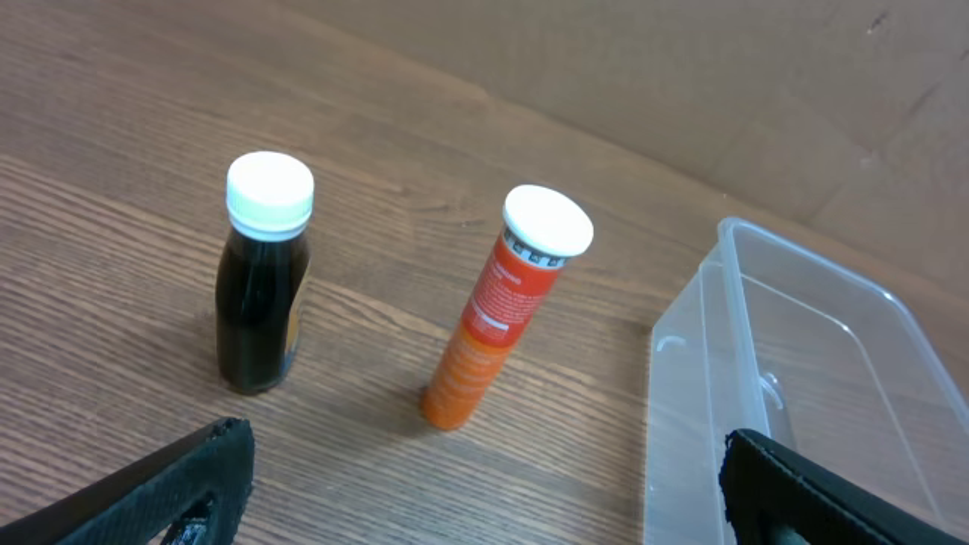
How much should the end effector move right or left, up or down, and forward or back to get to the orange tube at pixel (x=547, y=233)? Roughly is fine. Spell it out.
right: two centimetres, then up: one centimetre, then forward: eight centimetres
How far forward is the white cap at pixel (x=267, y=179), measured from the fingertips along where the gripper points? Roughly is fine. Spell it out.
ten centimetres
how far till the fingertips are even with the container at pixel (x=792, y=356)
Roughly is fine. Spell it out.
twenty-three centimetres
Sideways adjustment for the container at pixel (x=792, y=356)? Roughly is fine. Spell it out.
right: twenty-three centimetres
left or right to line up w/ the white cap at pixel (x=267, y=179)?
left
